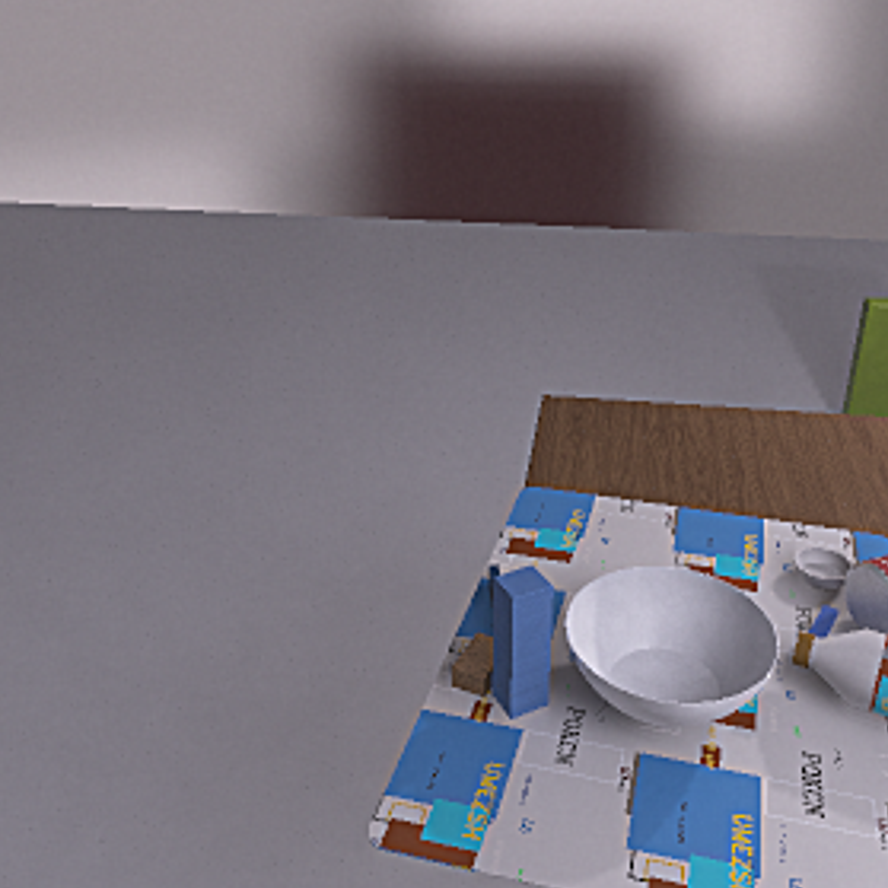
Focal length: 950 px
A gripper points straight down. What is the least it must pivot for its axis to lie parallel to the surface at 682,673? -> 89°.
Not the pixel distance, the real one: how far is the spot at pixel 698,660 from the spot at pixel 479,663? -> 7.9 inches.
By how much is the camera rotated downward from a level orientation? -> 29°.
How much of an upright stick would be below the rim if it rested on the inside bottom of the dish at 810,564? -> 0.6 inches.
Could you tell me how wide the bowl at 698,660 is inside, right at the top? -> 6.9 inches.
